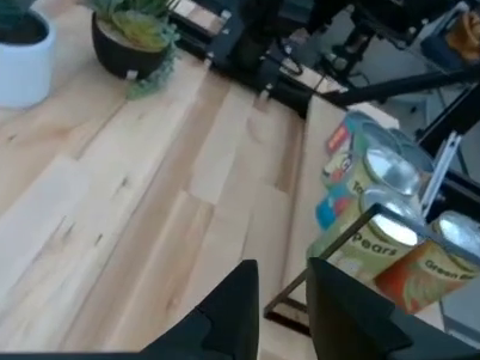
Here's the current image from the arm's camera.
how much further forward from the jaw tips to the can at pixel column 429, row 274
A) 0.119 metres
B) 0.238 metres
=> B) 0.238 metres
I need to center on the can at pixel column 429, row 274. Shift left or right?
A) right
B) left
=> A) right
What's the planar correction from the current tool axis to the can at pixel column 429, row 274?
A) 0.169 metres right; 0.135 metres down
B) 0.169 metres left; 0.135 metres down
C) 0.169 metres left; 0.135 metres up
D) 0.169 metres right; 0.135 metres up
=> A) 0.169 metres right; 0.135 metres down
